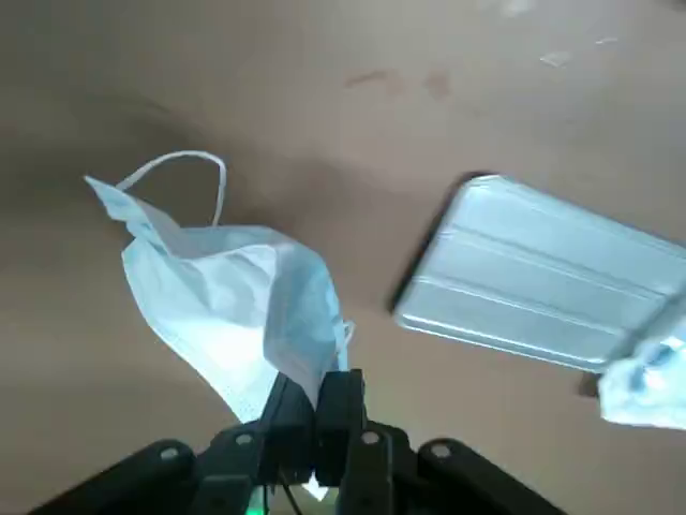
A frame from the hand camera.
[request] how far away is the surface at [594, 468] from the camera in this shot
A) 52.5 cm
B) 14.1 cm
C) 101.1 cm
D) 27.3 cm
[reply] A
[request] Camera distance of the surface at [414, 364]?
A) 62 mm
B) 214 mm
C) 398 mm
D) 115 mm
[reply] C
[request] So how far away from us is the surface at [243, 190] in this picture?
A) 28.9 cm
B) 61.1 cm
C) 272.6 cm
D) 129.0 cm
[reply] A
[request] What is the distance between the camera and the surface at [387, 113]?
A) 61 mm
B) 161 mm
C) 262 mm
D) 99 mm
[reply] C
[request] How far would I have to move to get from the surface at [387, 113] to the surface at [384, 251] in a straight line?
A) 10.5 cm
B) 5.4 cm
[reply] A
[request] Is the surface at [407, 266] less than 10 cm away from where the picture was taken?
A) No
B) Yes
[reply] A
